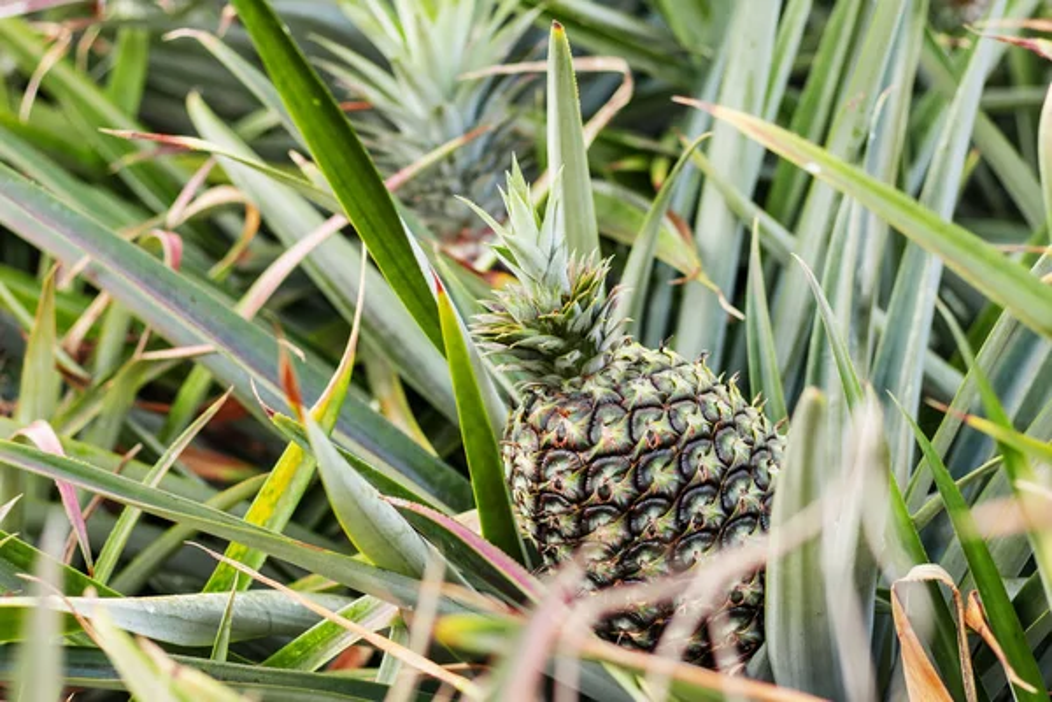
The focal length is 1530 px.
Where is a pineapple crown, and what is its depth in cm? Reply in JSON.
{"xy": [546, 295], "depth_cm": 71.8}
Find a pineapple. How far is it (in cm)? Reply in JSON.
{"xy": [621, 439], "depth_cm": 71.4}
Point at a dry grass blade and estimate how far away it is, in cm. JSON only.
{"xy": [356, 630], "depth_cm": 67.5}
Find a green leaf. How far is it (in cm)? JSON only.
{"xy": [334, 264], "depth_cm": 98.0}
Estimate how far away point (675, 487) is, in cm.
71.9
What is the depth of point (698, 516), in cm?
72.1
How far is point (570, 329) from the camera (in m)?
0.727
